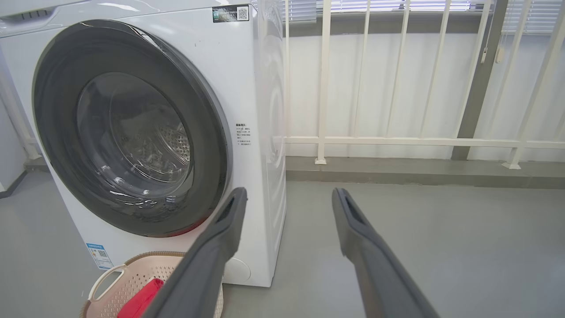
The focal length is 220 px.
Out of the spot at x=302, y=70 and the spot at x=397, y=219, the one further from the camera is the spot at x=302, y=70.
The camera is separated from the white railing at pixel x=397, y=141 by 136 cm.
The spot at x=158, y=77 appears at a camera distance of 42 cm.
